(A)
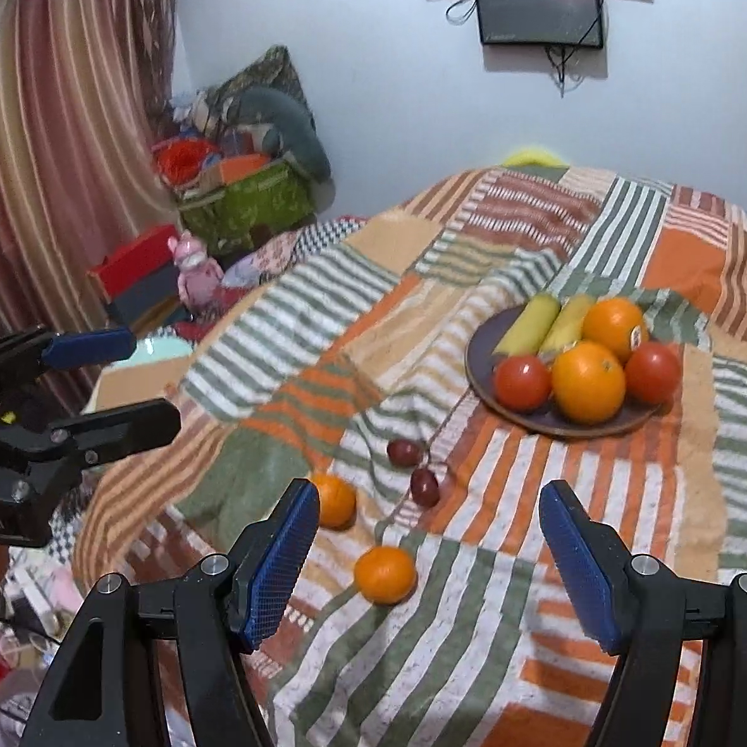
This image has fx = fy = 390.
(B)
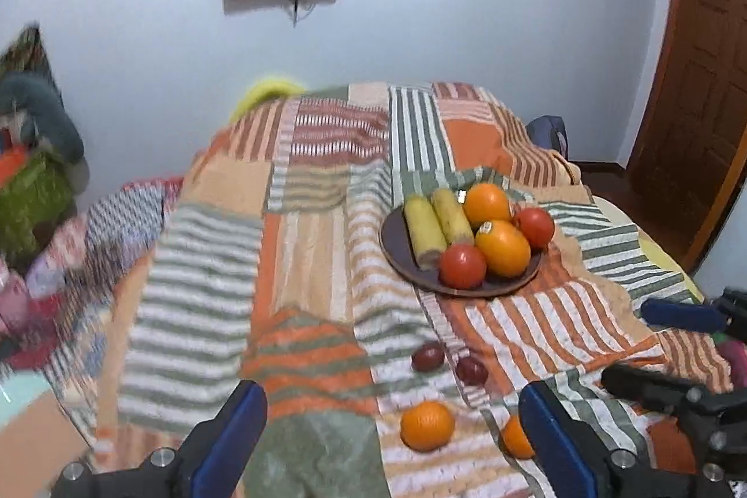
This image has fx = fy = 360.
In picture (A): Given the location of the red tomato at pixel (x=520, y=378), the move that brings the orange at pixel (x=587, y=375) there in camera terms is 5 cm to the left, 0 cm down and 3 cm forward.
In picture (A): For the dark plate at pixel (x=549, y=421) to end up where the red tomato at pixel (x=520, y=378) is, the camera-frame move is 2 cm to the left, 3 cm up and 0 cm forward.
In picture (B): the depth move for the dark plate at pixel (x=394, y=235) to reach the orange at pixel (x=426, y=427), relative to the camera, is closer
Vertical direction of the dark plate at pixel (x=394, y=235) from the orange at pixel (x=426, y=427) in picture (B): up
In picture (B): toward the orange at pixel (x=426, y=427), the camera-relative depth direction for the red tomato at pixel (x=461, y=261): closer
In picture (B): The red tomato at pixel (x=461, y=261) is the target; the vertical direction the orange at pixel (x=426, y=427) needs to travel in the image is up.
